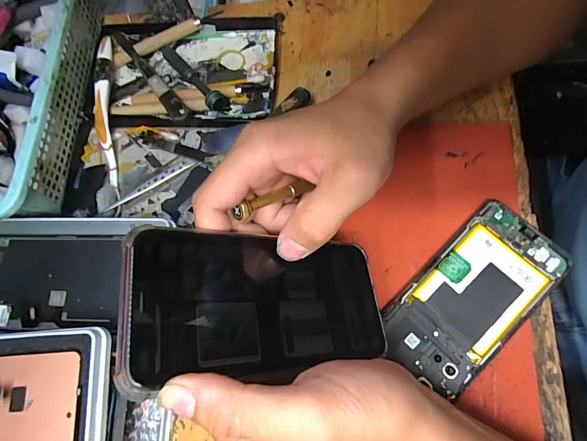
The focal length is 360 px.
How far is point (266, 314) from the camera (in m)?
0.19
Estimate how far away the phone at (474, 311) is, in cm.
26.3
